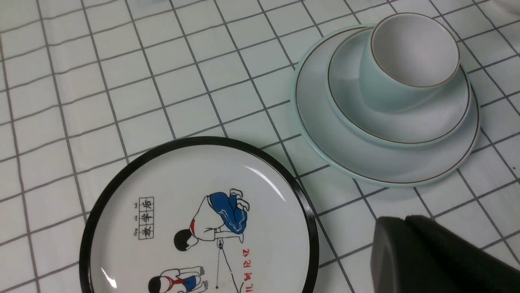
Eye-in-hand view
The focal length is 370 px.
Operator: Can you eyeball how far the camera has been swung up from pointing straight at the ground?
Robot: About 25°
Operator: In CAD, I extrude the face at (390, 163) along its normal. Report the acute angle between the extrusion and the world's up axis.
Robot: About 2°
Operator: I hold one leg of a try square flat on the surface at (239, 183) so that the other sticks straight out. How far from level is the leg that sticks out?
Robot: About 80°
